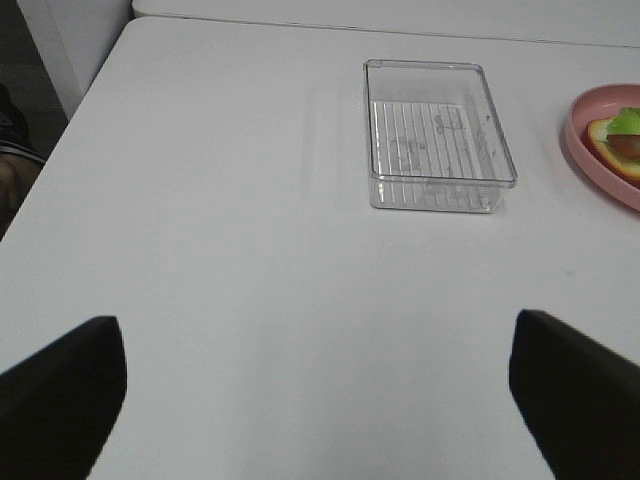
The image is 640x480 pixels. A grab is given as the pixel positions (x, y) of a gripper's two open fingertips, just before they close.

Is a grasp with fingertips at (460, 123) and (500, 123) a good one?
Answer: Yes

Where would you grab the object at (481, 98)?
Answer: [[343, 143], [387, 141]]

